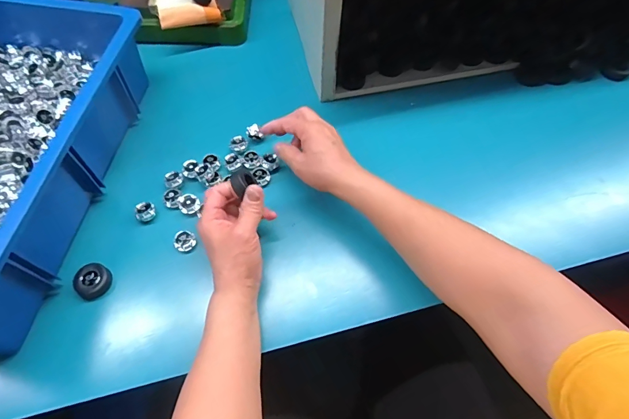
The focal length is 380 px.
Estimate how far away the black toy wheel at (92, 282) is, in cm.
42.7
